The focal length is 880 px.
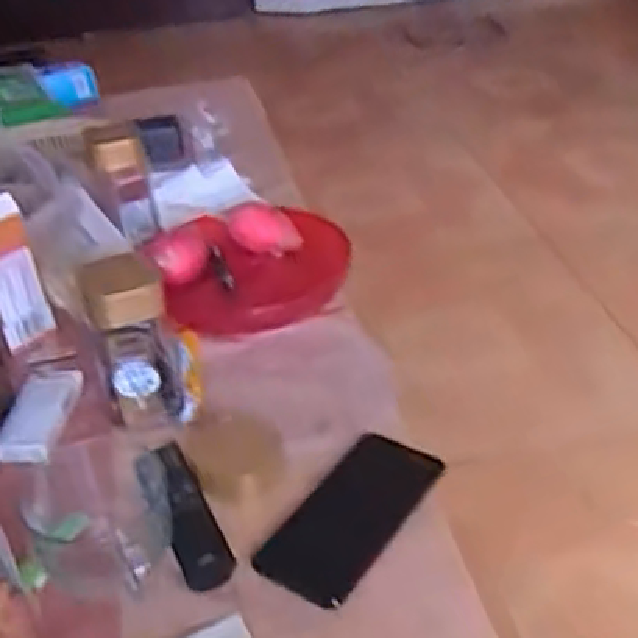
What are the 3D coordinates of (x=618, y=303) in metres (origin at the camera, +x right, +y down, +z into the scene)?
(0.600, -0.032, 1.790)

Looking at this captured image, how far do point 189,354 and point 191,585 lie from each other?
272 millimetres

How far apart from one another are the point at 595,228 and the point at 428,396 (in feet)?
2.26

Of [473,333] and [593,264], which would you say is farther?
[593,264]

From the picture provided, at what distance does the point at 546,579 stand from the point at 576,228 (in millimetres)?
1000

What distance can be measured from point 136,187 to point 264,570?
1.696 ft

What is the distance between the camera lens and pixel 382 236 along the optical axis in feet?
6.05

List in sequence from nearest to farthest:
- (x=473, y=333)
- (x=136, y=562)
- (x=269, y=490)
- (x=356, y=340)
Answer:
1. (x=136, y=562)
2. (x=269, y=490)
3. (x=356, y=340)
4. (x=473, y=333)

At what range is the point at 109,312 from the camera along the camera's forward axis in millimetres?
700

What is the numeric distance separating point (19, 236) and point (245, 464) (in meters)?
0.35

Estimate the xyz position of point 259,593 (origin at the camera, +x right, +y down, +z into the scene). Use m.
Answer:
(-0.041, 0.189, 0.606)

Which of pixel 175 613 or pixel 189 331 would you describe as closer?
pixel 175 613

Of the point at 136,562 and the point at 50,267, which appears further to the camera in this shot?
the point at 50,267

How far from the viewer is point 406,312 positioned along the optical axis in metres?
1.64

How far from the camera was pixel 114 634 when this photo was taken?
0.59m

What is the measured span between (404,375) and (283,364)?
0.71m

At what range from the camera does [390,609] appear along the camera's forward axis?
1.967 ft

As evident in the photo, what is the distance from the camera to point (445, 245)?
177.7 centimetres

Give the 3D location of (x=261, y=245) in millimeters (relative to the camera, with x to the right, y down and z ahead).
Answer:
(-64, -81, 974)

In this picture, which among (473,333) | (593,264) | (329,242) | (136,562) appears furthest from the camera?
(593,264)

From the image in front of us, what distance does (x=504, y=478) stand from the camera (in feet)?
4.18

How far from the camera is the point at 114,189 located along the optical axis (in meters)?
0.98

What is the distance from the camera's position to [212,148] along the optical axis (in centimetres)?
119.6
